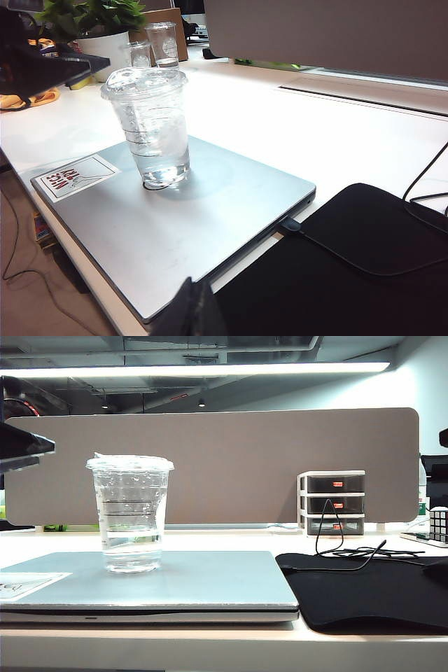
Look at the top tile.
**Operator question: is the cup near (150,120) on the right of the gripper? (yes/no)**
no

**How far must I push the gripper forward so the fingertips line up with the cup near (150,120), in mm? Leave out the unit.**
251

